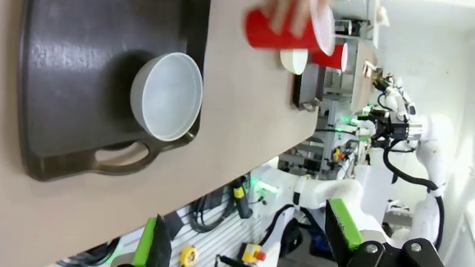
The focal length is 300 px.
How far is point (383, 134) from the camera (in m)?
0.882
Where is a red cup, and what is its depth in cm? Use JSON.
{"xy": [341, 59], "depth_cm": 94.1}
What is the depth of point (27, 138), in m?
0.253
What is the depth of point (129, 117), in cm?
37.5
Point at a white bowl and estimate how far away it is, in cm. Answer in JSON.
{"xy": [166, 90], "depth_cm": 40.9}
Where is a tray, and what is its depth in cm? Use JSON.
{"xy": [89, 36], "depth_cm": 30.5}
